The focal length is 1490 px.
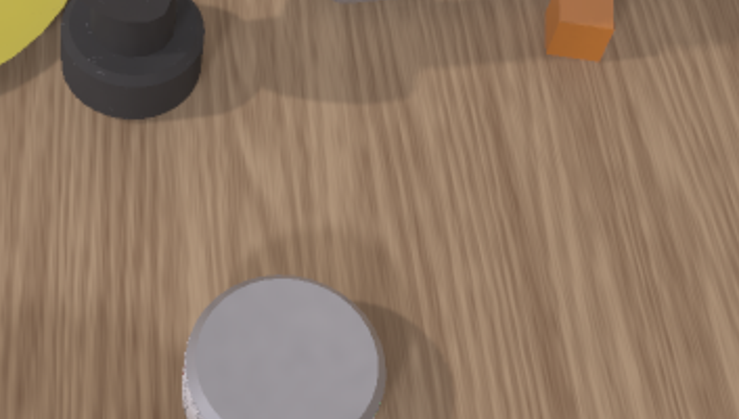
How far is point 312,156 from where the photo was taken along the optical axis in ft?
2.388

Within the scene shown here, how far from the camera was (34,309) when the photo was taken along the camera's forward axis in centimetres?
66.3

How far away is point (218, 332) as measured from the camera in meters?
0.633

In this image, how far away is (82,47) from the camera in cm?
69.7

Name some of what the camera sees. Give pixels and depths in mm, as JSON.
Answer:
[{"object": "cube", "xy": [578, 19], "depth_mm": 762}]
